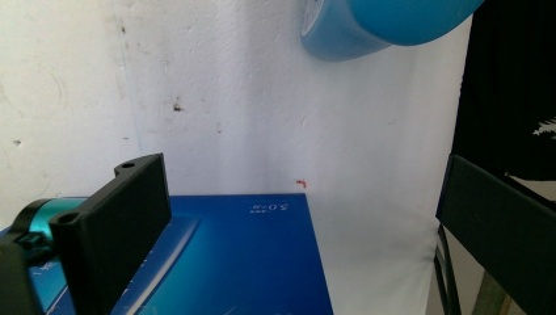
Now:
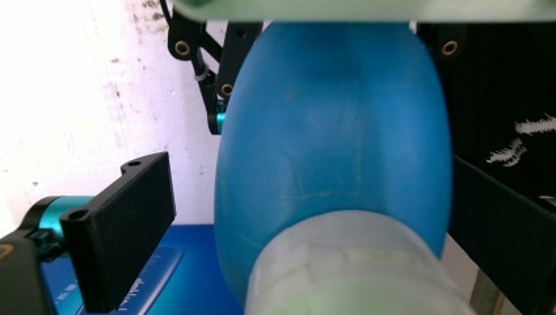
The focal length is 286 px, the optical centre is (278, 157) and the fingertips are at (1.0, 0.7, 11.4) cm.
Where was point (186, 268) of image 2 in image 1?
[205, 235]
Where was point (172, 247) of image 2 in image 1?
[185, 216]
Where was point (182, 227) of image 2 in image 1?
[195, 198]
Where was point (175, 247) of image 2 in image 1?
[188, 216]
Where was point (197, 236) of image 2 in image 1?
[214, 206]
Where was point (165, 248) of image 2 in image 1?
[177, 218]
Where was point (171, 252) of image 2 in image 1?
[184, 221]
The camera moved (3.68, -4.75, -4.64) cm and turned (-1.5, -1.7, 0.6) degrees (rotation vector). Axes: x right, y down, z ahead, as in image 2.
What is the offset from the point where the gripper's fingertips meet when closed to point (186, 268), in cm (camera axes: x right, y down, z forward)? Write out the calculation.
Same point in image 1: (205, 235)
Lens distortion: small
With the camera's turn undone = (205, 235) rotated by (1.5, 1.7, -0.6) degrees = (215, 227)
Shift in y = 227 - 268 = -41 px
Pixels from centre = 227 - 157 = 70 px
Depth = (focal length × move down - pixels from centre × move ahead) / shift = (286 × (-4.75) - 70 × (-4.64)) / (-41) = (-1358.5 - (-324.8)) / (-41) = -1033.7 / (-41) = 25.2 cm
Right of the camera = (x - centre x) × depth / focal length = (186 - 278) × 25.2 / 286 = -8.1 cm
Down from the camera = (y - centre y) × depth / focal length = (268 - 157) × 25.2 / 286 = 9.8 cm
From the fingertips = (right, down, depth) - fingertips = (-8.1, 9.8, 25.2) - (1.0, 0.7, 11.4) = (-9.1, 9.1, 13.8) cm
If I closed now, would that point be between the fingertips? no
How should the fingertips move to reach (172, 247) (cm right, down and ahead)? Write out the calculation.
Same point in image 1: (185, 216)
Lens distortion: small
With the camera's turn undone = (185, 216) rotated by (1.5, 1.7, -0.6) degrees = (195, 209)
Shift in y = 209 - 247 = -38 px
Pixels from centre = 209 - 157 = 52 px
Depth = (focal length × move down - pixels from centre × move ahead) / shift = (286 × (-4.75) - 52 × (-4.64)) / (-38) = (-1358.5 - (-241.28)) / (-38) = -1117.22 / (-38) = 29.4 cm
Right of the camera = (x - centre x) × depth / focal length = (172 - 278) × 29.4 / 286 = -10.9 cm
Down from the camera = (y - centre y) × depth / focal length = (247 - 157) × 29.4 / 286 = 9.3 cm
From the fingertips = (right, down, depth) - fingertips = (-10.9, 9.3, 29.4) - (1.0, 0.7, 11.4) = (-11.9, 8.6, 18.0) cm
If I closed now, would that point be between the fingertips? no
